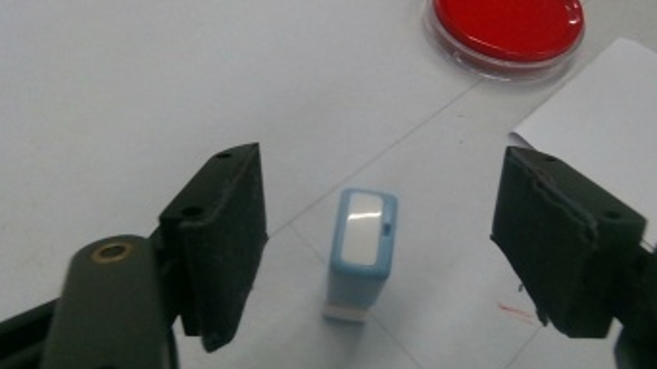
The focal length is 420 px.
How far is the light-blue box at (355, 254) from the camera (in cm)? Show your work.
Physical span: about 1.3 cm
Opposite edges: (333, 251), (390, 259)
Span in the image = sqrt((390 - 333)^2 + (259 - 251)^2) = 58 px
Distance = focal length * physical span / span in the image = 420 * 1.3 / 58 = 9.4 cm
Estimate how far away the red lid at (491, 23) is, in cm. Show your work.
Physical span: about 7.2 cm
Opposite edges: (442, 23), (583, 23)
Span in the image = 583 - 442 = 141 px
Distance = focal length * physical span / span in the image = 420 * 7.2 / 141 = 21.4 cm
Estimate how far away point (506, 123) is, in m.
0.191
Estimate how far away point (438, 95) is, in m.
0.197
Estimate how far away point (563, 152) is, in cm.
18.5
